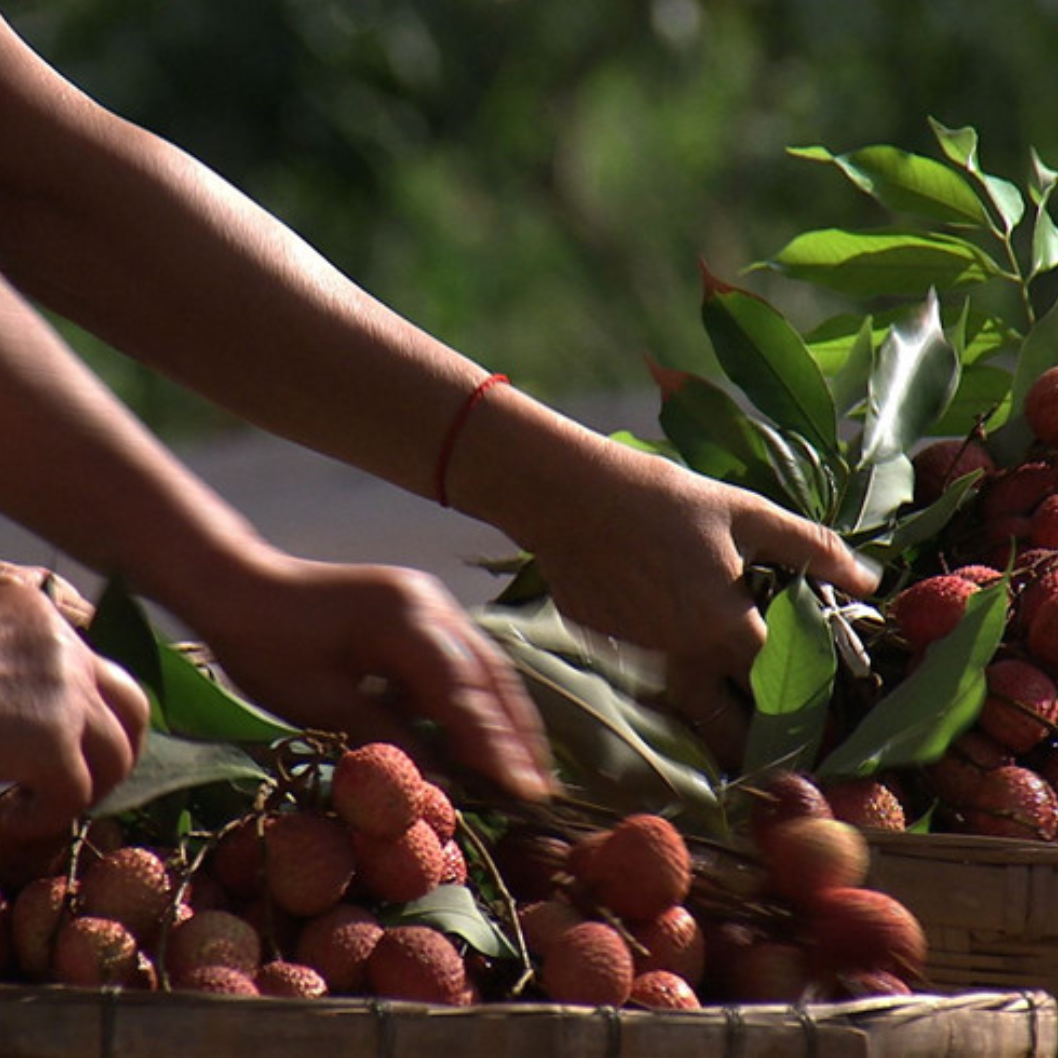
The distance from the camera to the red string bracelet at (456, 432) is 1298 millimeters.
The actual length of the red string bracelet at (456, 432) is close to 53 millimeters.
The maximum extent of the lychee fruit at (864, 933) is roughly 40 millimeters.
